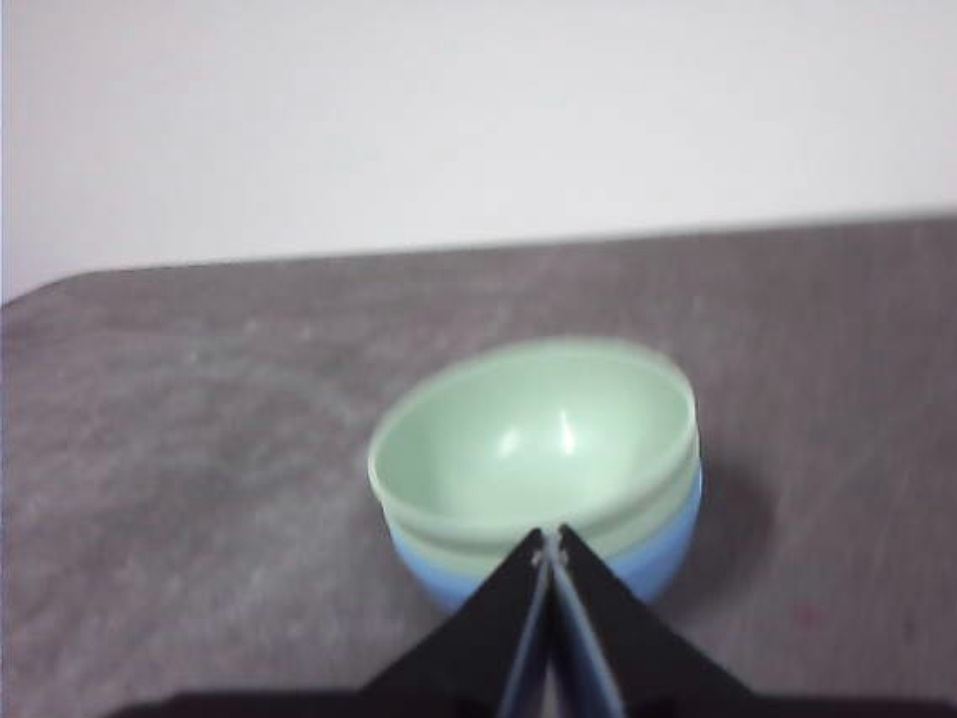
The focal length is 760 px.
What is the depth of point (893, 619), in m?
0.304
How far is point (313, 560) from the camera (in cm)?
39.8
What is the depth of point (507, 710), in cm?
8.5
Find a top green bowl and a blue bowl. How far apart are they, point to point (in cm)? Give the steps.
Top green bowl: pixel (530, 441), depth ≈ 40.0 cm
Blue bowl: pixel (665, 545), depth ≈ 29.0 cm
Offset across the image ≈ 6.4 cm
Depth offset = 40.0 − 29.0 = 11.0 cm
Total distance = √(offset across the image² + depth offset²) = √(6.4² + 11.0²) = 12.7 cm
